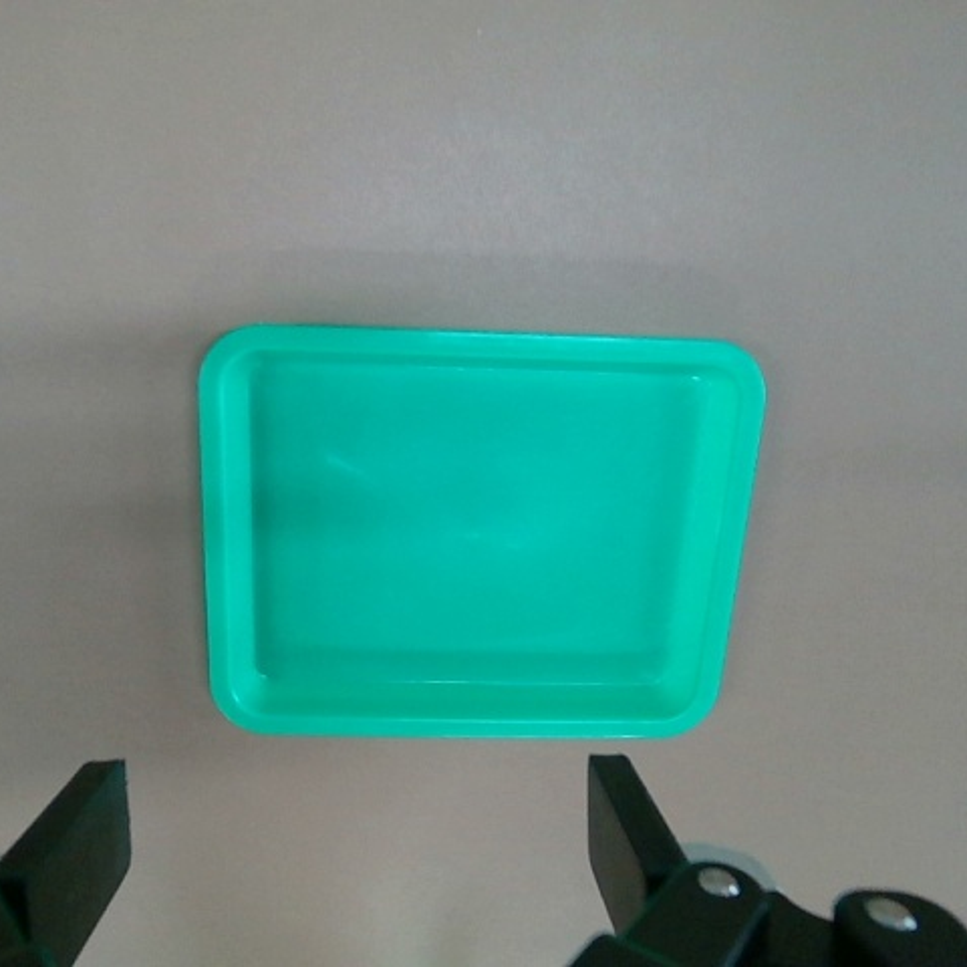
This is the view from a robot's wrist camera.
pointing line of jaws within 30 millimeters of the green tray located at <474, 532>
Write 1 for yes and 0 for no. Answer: 0
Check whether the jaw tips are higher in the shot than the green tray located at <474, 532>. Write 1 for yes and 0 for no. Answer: 0.
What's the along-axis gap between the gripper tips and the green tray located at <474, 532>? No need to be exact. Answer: Approx. 341 millimeters.
